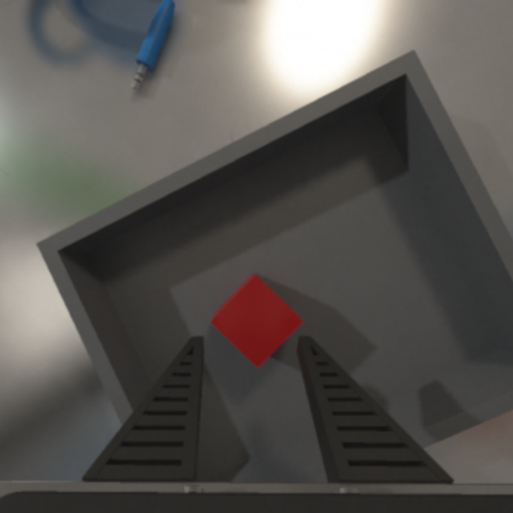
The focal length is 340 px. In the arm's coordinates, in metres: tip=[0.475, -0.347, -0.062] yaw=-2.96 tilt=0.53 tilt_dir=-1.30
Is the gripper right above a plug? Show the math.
Plug: at (154, 40)
Spot straight below the gripper: (249, 330)
Gap right in the image ~ -0.048 m
Gap up in the image ~ 0.146 m
Image right, in the arm's axes = (cos(yaw), sin(yaw)) = (cos(-2.96), sin(-2.96)) = (-0.984, -0.181)
Image up, in the arm's axes = (-sin(yaw), cos(yaw)) = (0.181, -0.984)
Move = gap right * image right + gap up * image up = -0.048 * (-0.984, -0.181) + 0.146 * (0.181, -0.984) = (0.074, -0.135) m
New position = tip + move = (0.475, -0.347) + (0.074, -0.135) = (0.549, -0.482) m
Length of the move = sqrt(0.074**2 + (-0.135)**2) = 0.154 m
Lined up (within 0.02 m)? 0.154 >= 0.02, so no
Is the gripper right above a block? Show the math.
Block: at (255, 319)
Spot straight below the gripper: (249, 330)
Gap right in the image ~ 0.003 m
Gap up in the image ~ 0.005 m
Image right, in the arm's axes = (cos(yaw), sin(yaw)) = (cos(-2.96), sin(-2.96)) = (-0.984, -0.181)
Image up, in the arm's axes = (-sin(yaw), cos(yaw)) = (0.181, -0.984)
Move = gap right * image right + gap up * image up = 0.003 * (-0.984, -0.181) + 0.005 * (0.181, -0.984) = (-0.002, -0.005) m
New position = tip + move = (0.475, -0.347) + (-0.002, -0.005) = (0.473, -0.352) m
Length of the move = sqrt((-0.002)**2 + (-0.005)**2) = 0.005 m
Lined up (within 0.02 m)? 0.005 < 0.02, so yes
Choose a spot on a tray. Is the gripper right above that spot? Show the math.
Tray: at (341, 254)
Spot straight below the gripper: (249, 330)
Gap right in the image ~ 0.048 m
Gap up in the image ~ 0.034 m
Image right, in the arm's axes = (cos(yaw), sin(yaw)) = (cos(-2.96), sin(-2.96)) = (-0.984, -0.181)
Image up, in the arm's axes = (-sin(yaw), cos(yaw)) = (0.181, -0.984)
Move = gap right * image right + gap up * image up = 0.048 * (-0.984, -0.181) + 0.034 * (0.181, -0.984) = (-0.041, -0.042) m
New position = tip + move = (0.475, -0.347) + (-0.041, -0.042) = (0.434, -0.389) m
Length of the move = sqrt((-0.041)**2 + (-0.042)**2) = 0.059 m
Lined up (within 0.02 m)? 0.059 >= 0.02, so no
